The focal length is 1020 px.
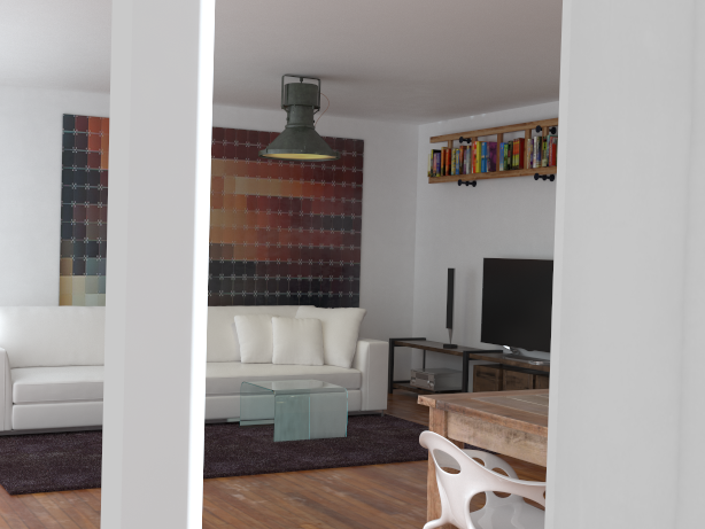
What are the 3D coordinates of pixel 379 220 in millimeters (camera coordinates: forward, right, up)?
(9504, 249, 406)

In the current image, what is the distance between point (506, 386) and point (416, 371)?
118cm

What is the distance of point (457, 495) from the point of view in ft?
10.8

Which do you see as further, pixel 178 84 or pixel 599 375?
pixel 178 84

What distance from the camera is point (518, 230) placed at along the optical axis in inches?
331

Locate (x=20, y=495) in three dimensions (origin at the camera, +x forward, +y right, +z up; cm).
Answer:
(512, -170, -118)

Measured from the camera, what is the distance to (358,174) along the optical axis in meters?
9.36

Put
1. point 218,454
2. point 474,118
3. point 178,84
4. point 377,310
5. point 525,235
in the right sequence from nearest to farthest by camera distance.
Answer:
point 178,84 < point 218,454 < point 525,235 < point 474,118 < point 377,310

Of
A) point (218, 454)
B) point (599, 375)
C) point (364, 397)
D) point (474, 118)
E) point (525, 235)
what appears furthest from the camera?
point (474, 118)

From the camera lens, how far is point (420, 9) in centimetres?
511

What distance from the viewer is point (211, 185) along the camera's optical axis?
28.4 feet

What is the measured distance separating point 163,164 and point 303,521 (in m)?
3.82

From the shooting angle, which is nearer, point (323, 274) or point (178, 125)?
point (178, 125)

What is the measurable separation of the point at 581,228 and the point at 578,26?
0.36ft

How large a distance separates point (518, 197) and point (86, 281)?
3.57m

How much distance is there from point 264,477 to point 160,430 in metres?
4.58

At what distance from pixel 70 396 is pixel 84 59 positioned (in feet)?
7.31

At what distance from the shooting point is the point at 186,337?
1.27 m

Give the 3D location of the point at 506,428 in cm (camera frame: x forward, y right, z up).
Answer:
(361, 54, -58)

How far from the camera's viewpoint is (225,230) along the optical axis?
8724 mm

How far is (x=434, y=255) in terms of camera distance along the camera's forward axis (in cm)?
942

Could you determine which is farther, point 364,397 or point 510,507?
point 364,397

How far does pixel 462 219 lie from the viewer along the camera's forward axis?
9065 mm
